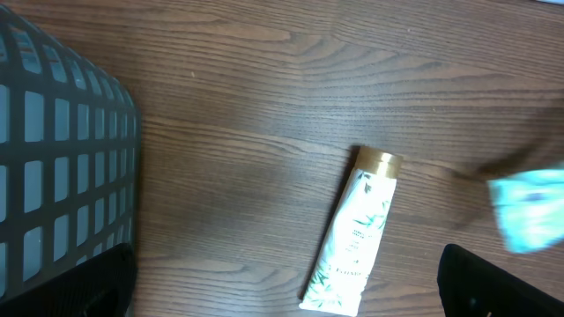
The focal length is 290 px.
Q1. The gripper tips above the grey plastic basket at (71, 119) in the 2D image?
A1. No.

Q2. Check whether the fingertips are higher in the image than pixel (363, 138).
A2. No.

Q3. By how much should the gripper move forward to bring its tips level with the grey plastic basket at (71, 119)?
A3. 10.0 cm ahead.

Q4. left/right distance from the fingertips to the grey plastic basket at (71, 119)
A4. Maybe 13.3 cm to the left.

